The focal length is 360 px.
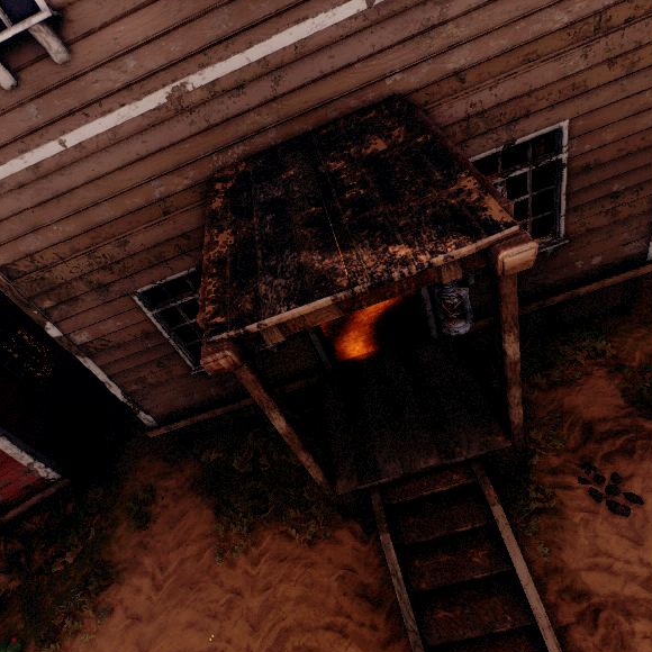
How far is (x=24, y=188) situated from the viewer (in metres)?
3.69

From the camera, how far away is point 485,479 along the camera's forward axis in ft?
12.5

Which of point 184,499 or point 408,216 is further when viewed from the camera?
point 184,499

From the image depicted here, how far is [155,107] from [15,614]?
23.4 ft

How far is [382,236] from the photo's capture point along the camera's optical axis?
2343mm

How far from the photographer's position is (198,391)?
5.71m

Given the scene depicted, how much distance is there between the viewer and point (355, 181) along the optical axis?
2.82 meters

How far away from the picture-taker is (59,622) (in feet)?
16.1

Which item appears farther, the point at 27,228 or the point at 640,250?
the point at 640,250

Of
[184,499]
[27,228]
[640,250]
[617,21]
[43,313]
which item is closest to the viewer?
[617,21]

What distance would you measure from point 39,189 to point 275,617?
5384 mm

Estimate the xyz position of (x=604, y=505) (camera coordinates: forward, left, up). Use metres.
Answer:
(4.08, -3.08, -1.97)

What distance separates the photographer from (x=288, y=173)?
3.23 m

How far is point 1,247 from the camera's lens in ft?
13.2

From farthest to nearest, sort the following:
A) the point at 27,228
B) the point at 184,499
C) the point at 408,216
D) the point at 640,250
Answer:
the point at 184,499 > the point at 640,250 > the point at 27,228 > the point at 408,216

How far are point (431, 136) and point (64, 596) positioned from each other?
7438 mm

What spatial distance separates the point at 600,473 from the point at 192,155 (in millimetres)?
5817

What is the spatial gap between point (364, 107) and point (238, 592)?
572cm

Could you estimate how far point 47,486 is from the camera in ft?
19.7

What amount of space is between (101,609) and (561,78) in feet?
27.5

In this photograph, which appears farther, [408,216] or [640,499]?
[640,499]

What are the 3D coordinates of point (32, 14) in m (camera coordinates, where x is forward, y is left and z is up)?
(3.08, 2.61, 2.77)

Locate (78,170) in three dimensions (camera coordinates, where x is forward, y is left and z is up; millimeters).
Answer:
(3633, 2556, 1612)
